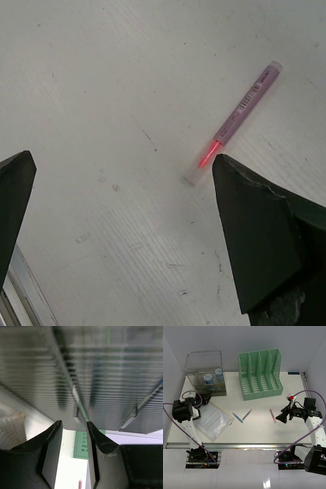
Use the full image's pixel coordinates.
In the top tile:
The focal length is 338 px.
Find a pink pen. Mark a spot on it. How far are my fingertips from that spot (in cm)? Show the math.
Where the fingertips would meet: pixel (122, 162), depth ≈ 14.9 cm
Pink pen: pixel (236, 124), depth ≈ 27.1 cm
Forward = object depth - fingertip depth = 27.1 - 14.9 = 12.2 cm
Right of the fingertips ≈ 8.6 cm
Down from the fingertips ≈ -1.7 cm
Total distance = sqrt(forward^2 + right^2 + down^2) = sqrt(12.2^2 + 8.6^2 + (-1.7)^2) = 15.0 cm
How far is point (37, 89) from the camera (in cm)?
33.7
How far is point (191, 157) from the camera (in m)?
0.282
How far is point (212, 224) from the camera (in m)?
0.266
